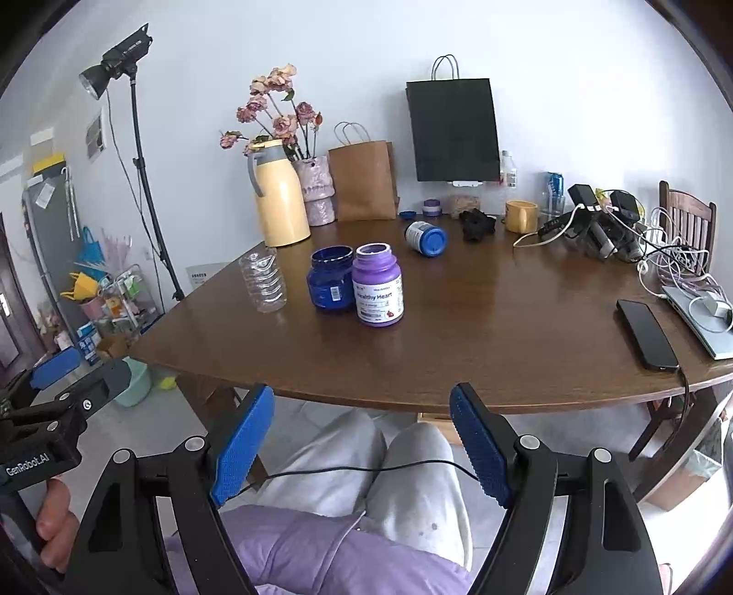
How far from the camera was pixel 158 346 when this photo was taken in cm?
40.4

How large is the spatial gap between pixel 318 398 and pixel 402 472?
20.2cm

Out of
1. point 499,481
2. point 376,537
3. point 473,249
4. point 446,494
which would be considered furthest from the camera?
point 473,249

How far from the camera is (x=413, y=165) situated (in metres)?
0.827

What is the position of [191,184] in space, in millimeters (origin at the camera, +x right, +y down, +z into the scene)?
(-799, -589, 1048)

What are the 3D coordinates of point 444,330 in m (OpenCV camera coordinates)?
(0.105, 0.026, 0.348)

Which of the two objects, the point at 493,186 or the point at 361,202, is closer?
the point at 493,186

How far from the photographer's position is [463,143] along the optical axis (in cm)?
66.1

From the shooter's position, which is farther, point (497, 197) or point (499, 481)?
point (497, 197)

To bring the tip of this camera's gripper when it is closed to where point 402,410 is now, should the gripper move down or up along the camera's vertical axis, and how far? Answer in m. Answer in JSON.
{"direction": "down", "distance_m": 0.062}

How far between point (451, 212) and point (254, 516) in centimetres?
89.4

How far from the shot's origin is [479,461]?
79 mm

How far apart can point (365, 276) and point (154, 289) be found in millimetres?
1808

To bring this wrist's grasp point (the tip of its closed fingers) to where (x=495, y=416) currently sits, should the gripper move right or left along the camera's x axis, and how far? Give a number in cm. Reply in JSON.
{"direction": "right", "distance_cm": 4.5}

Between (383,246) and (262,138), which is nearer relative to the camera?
(383,246)

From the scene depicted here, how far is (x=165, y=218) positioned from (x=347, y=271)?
137.6 centimetres

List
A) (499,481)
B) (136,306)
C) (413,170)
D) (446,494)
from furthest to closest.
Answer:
1. (136,306)
2. (413,170)
3. (446,494)
4. (499,481)

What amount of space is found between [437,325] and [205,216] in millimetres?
1224

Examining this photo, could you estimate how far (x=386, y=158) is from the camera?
31.21 inches

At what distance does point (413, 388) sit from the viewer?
274 mm

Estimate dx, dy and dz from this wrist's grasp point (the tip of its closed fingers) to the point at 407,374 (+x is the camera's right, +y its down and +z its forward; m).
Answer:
(0.047, 0.032, 0.163)

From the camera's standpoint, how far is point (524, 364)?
0.272 metres

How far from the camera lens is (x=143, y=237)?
1307 millimetres

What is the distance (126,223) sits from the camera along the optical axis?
4.217 ft

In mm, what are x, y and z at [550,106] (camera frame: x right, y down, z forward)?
(609, -656, 570)

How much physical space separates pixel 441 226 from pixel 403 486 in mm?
651

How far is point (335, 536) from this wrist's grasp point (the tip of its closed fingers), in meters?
0.201
